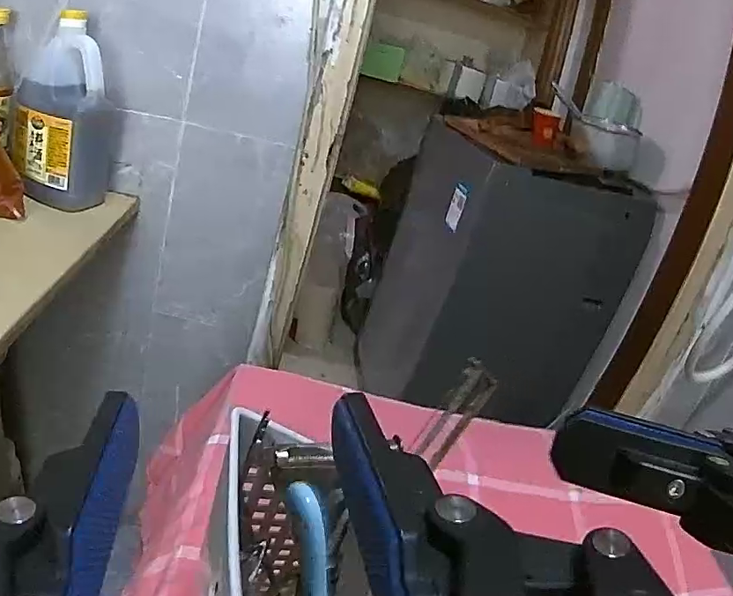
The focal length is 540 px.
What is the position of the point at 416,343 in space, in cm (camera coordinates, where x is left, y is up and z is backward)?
(-12.3, -11.0, -132.7)

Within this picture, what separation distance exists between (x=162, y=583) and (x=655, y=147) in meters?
1.445

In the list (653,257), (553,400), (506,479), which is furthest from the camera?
(553,400)

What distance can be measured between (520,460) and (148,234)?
574mm

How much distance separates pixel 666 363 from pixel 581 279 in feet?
1.239

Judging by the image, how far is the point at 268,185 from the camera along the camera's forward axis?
706 mm

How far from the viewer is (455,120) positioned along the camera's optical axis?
52.39 inches

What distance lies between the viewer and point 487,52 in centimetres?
189.0

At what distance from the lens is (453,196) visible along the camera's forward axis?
1236 millimetres

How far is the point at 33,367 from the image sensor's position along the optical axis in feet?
2.707

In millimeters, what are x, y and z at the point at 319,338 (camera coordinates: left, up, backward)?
(158, -136, -1840)

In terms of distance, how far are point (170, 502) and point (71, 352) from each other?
581 millimetres

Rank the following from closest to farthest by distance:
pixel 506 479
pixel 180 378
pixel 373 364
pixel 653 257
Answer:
1. pixel 506 479
2. pixel 180 378
3. pixel 653 257
4. pixel 373 364

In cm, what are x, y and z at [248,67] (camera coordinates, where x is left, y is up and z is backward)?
(13.9, 29.0, -62.9)

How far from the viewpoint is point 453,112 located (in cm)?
180.4

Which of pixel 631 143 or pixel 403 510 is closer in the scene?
pixel 403 510

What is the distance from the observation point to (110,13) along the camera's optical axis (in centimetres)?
57.5

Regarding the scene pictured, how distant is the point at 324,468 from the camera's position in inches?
8.03

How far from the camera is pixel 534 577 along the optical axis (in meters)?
0.077

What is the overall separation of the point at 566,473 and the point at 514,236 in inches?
41.62

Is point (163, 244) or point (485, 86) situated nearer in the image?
point (163, 244)

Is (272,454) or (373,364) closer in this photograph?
(272,454)

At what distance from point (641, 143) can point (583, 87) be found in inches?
17.65
